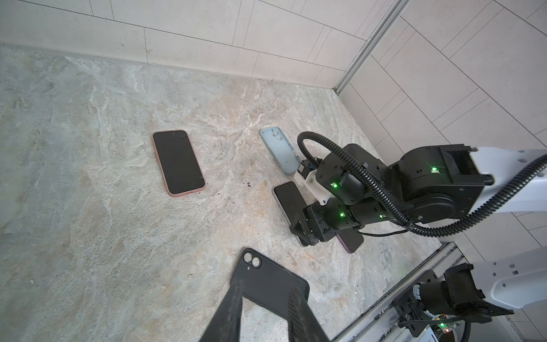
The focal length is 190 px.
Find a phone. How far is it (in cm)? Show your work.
Position in the image: (181, 171)
Endpoints: (160, 166), (194, 156)
Size in pixels = sqrt((194 - 160)^2 + (166 - 156)^2) = 35 px
Real size ≈ 7.0 cm
Depth = focal length * real size / size in pixels = 190 * 7.0 / 35 = 38.0 cm
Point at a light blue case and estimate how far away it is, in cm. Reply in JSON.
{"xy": [272, 136], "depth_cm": 55.9}
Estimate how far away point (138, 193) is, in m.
0.349
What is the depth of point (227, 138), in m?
0.494
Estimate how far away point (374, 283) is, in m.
0.449
